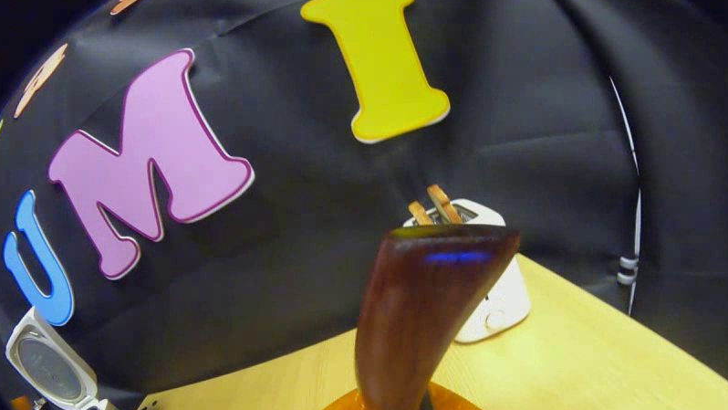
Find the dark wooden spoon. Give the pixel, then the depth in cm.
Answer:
(421, 314), 6.4 cm

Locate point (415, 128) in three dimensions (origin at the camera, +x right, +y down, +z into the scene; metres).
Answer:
(0.082, -0.147, 0.468)

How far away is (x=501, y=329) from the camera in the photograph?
32.8 centimetres

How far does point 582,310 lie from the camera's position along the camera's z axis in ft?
0.945

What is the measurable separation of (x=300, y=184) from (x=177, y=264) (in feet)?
0.878

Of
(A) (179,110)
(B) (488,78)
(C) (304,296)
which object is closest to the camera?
(A) (179,110)

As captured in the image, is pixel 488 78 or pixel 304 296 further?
pixel 304 296

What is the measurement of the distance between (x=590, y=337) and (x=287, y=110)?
0.537 m

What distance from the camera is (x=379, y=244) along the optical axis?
518 mm

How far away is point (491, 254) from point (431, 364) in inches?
1.54

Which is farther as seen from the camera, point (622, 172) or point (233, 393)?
point (233, 393)

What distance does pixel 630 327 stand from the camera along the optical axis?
209mm

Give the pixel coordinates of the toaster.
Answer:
(493, 300)

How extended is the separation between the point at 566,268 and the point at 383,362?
0.613 metres

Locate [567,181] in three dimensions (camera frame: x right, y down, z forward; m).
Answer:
(0.376, -0.070, 0.454)

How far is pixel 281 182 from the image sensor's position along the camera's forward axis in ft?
1.452

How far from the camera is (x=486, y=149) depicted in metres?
0.491

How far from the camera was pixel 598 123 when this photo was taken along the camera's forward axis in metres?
0.397

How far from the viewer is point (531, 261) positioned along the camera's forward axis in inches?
18.74
